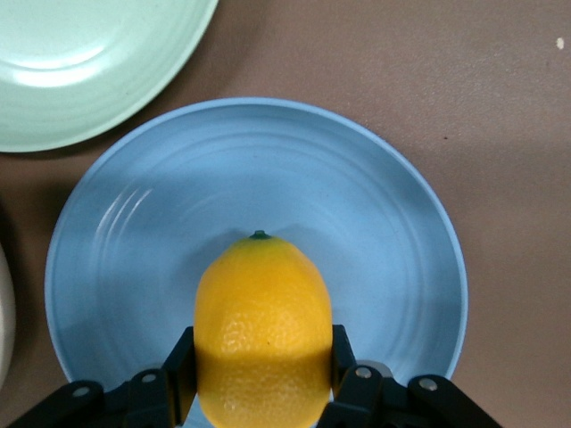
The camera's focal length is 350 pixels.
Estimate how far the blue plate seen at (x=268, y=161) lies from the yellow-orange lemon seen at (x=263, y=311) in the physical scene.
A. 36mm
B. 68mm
B
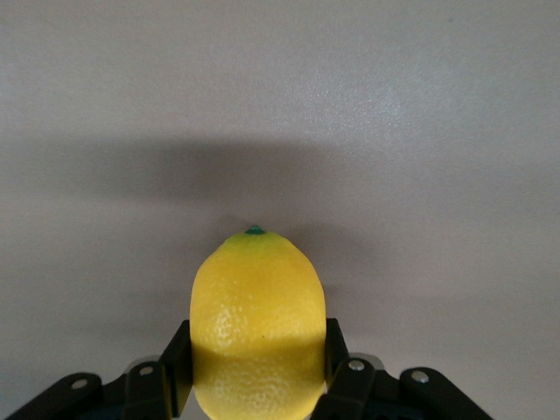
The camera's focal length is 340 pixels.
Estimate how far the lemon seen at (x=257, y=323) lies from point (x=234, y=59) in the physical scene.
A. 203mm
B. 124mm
B
